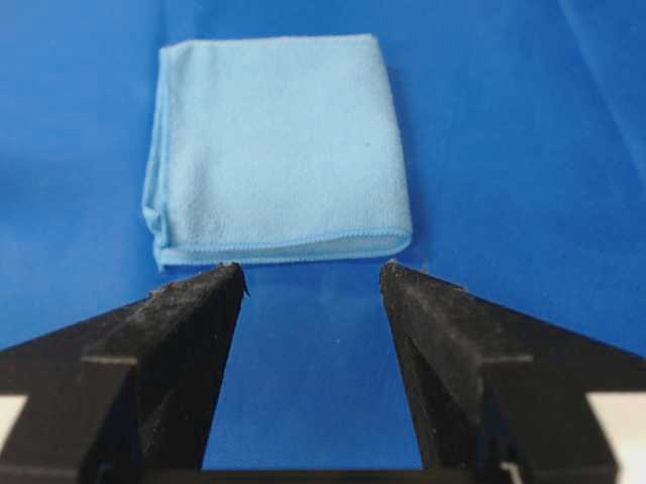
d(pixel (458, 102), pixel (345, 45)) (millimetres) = 84
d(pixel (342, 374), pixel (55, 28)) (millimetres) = 326
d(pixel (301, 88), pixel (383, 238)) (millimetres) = 119
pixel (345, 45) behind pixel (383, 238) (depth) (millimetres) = 72
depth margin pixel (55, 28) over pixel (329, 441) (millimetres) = 149
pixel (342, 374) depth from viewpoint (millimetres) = 332
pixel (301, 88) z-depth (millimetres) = 411
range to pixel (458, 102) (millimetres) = 407
